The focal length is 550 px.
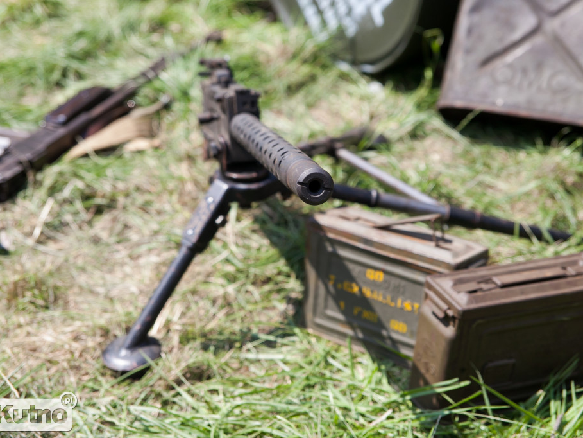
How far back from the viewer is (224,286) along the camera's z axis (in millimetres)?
2802

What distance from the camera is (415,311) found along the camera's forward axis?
2.30m

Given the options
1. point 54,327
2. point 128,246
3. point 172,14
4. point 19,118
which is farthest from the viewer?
point 172,14

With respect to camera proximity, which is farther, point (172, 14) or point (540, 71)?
point (172, 14)

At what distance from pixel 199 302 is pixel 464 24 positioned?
2.47 meters

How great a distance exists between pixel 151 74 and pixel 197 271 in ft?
6.44

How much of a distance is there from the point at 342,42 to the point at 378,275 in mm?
2576

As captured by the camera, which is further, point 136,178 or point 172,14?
point 172,14

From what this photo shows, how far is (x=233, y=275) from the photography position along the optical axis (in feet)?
9.37

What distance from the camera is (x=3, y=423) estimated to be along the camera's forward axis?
2058 mm

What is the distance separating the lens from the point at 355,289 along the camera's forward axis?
7.99 feet

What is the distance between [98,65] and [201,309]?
2750mm

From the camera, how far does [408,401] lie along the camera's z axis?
7.16 feet

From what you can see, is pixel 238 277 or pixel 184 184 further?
pixel 184 184

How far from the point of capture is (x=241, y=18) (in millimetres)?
5031

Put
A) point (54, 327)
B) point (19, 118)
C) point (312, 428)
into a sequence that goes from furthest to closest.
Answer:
point (19, 118) → point (54, 327) → point (312, 428)

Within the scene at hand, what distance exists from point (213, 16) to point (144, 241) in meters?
2.77

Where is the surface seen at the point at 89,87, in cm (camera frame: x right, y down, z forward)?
(-153, -99, 420)

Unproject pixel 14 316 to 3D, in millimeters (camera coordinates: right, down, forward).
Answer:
(-1304, 461, 2623)

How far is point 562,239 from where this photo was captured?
2.84m

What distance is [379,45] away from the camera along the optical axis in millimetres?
4100

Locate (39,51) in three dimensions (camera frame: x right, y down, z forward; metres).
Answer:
(-2.05, -1.36, 4.54)

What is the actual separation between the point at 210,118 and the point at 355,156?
943 mm
